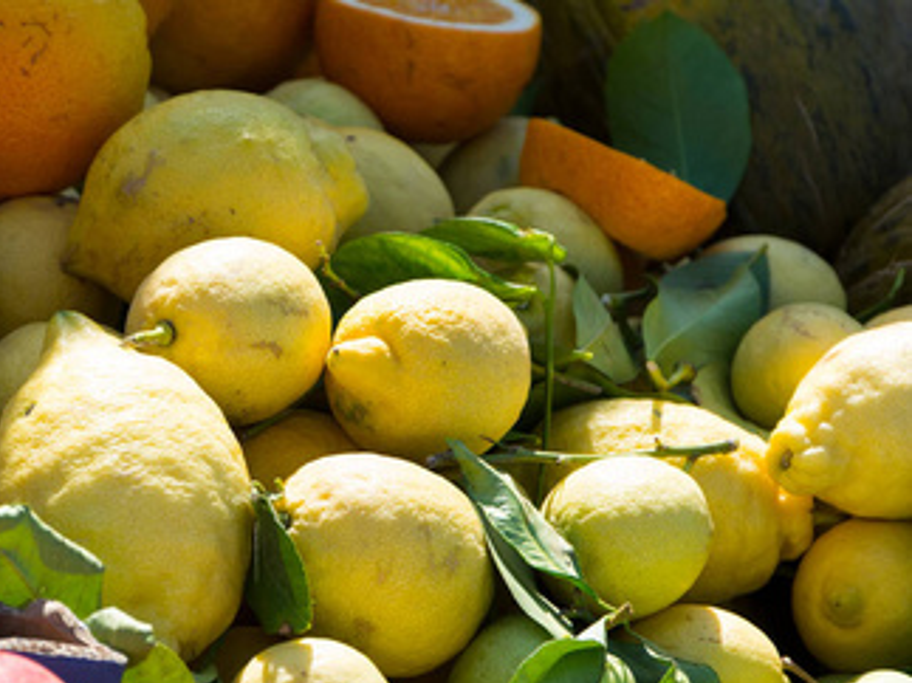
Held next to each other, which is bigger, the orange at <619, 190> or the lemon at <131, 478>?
the lemon

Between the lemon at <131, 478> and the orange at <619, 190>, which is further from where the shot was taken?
the orange

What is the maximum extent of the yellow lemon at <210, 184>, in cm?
about 9.9cm

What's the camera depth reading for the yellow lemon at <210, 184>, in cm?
about 74.4cm

